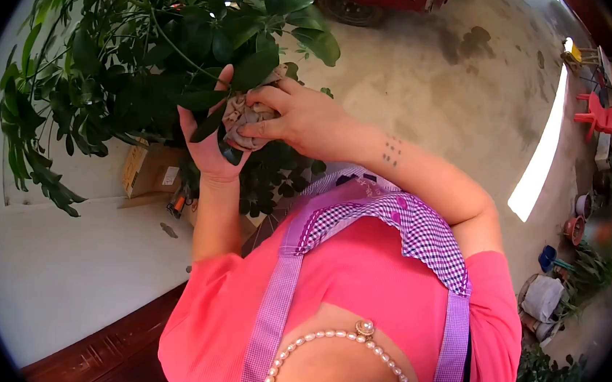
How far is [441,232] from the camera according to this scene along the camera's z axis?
215 millimetres

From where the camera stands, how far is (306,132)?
0.232m

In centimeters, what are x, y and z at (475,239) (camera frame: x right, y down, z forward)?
(20.1, 5.9, 20.6)

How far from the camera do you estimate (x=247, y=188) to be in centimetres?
66.5

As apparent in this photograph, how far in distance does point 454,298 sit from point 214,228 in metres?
0.319

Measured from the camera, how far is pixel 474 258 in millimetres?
185

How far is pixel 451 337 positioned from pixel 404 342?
4.2 centimetres

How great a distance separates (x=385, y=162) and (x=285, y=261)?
0.496 feet

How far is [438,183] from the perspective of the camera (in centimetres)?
23.2

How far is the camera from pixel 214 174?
29.1 cm

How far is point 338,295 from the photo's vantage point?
0.181 m

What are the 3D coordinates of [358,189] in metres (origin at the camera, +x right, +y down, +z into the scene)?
(0.077, -0.002, 0.324)

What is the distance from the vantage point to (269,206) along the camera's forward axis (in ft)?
2.509

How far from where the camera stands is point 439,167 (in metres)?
0.229

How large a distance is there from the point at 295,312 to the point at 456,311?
14.6 centimetres

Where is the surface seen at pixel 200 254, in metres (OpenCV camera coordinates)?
(-0.171, 0.103, 0.325)
